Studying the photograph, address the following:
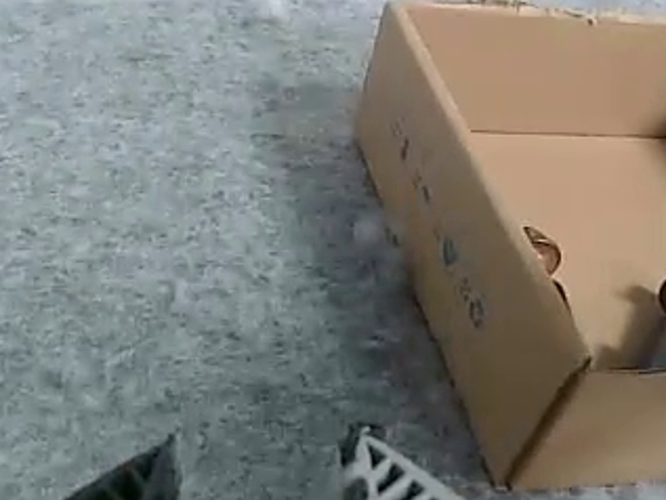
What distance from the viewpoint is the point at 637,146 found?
38.1 cm

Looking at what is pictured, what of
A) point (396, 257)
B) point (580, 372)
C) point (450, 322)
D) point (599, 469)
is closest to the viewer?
point (580, 372)

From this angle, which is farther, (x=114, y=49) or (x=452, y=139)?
(x=114, y=49)

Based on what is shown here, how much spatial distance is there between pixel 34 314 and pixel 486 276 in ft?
0.396

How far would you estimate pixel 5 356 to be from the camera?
238 millimetres

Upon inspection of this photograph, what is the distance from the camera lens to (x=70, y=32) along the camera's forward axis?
36.2 cm

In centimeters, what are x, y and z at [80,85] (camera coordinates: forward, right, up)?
(33.8, -9.0, 5.9)

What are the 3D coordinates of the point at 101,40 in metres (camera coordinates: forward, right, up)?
(0.361, -0.088, 0.080)

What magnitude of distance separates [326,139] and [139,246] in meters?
0.093

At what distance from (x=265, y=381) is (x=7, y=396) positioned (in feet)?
0.222

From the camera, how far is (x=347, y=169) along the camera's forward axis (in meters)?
0.335

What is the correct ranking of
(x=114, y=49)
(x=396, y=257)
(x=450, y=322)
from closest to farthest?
(x=450, y=322) < (x=396, y=257) < (x=114, y=49)

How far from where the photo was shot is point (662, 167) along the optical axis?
1.229 feet

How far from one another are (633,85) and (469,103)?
0.202ft

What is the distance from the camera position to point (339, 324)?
276 millimetres

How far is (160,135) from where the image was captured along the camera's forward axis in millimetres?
327

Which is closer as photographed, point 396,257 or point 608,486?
point 608,486

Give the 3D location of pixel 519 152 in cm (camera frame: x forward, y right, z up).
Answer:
(36.2, 6.8, 3.5)

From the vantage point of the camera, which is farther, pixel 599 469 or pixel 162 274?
pixel 162 274

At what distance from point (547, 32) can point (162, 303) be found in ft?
0.546

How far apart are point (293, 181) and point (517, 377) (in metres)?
0.119

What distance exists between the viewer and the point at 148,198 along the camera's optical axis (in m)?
0.300

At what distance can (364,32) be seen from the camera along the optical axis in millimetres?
408
